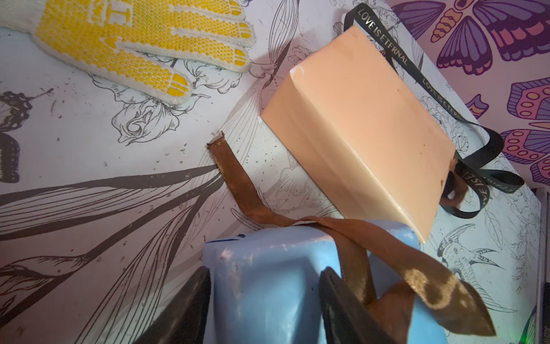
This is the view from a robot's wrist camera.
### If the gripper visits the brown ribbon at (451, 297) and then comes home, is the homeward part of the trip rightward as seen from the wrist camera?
no

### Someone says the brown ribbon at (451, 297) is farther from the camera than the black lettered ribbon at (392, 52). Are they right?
no

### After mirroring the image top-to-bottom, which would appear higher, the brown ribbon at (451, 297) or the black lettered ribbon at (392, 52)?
the brown ribbon

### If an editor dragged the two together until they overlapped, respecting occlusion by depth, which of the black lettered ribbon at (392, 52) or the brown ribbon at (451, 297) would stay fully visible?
the brown ribbon

